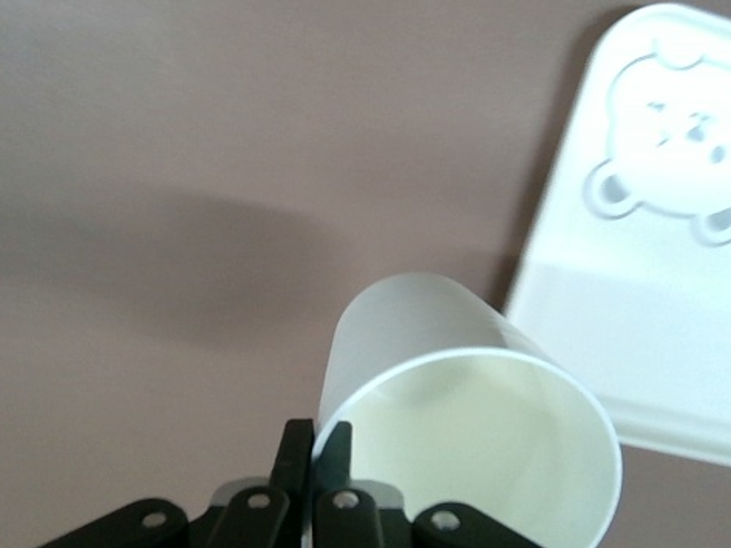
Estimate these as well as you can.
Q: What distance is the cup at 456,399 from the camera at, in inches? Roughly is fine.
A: about 9 in
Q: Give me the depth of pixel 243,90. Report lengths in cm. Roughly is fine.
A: about 28 cm
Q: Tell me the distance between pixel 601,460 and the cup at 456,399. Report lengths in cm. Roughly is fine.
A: about 7 cm
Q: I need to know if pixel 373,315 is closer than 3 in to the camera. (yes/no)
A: no
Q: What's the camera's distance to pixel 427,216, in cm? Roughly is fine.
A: about 30 cm
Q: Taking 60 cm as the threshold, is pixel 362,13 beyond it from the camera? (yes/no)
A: no
